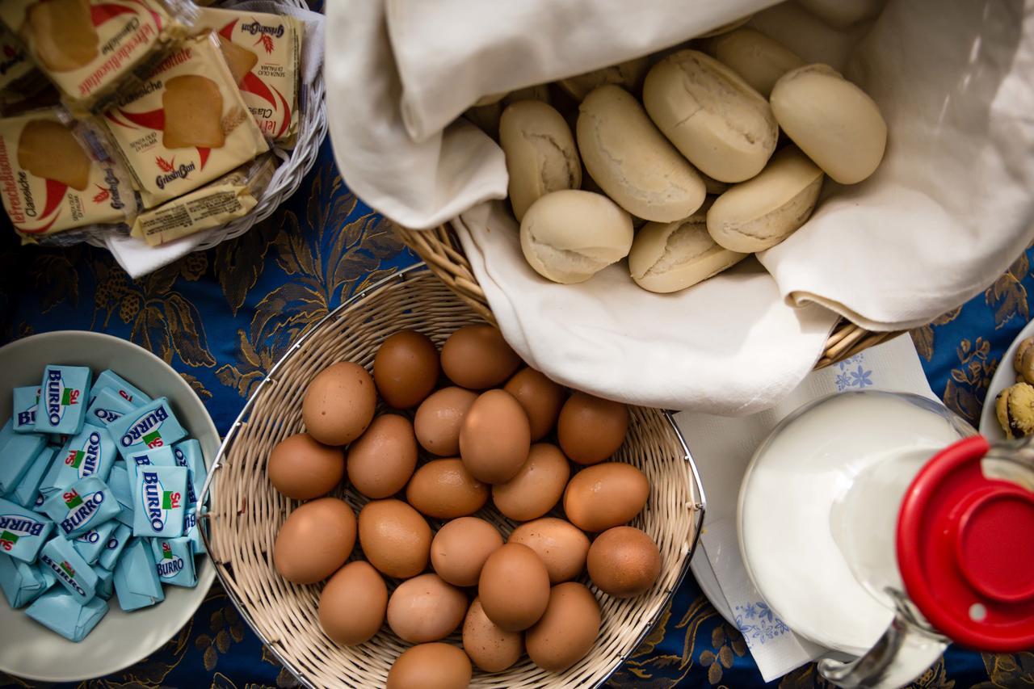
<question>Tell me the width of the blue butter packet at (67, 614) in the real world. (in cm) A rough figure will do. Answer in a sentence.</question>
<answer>A grasp on the blue butter packet at (67, 614) requires a jaw opening of about 3 cm.</answer>
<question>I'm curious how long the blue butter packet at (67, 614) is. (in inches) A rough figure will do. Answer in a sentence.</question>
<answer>Judging from the image, the blue butter packet at (67, 614) is about 2 in long.</answer>
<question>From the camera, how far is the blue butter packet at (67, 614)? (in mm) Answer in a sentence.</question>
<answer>The z-distance from the camera to the blue butter packet at (67, 614) is 646 mm.</answer>
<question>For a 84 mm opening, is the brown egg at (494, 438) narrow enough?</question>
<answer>yes</answer>
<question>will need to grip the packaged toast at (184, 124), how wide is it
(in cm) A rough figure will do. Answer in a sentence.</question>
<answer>Measured across, the packaged toast at (184, 124) comes to 8 cm.</answer>
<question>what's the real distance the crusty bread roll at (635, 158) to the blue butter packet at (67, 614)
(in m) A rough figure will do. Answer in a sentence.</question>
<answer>Measured point to point, the crusty bread roll at (635, 158) and the blue butter packet at (67, 614) are 0.46 m apart.</answer>
